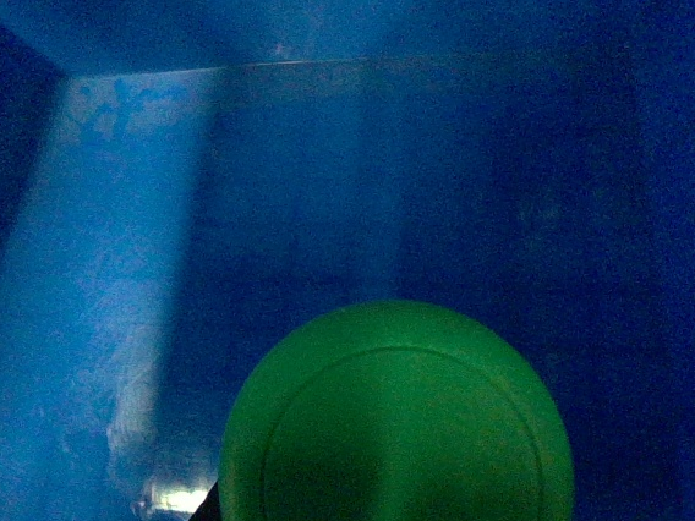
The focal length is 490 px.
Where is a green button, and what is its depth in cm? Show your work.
Pixel: (397, 454)
Edges: (223, 443), (568, 443)
Apparent size = 568 - 223 = 345 px
True size ≈ 4.6 cm
Depth = focal length * true size / apparent size = 490 * 4.6 / 345 = 6.5 cm
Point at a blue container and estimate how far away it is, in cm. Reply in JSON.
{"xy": [97, 306], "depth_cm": 28.9}
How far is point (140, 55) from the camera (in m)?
0.322
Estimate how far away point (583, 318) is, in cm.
23.0
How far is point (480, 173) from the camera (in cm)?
26.3
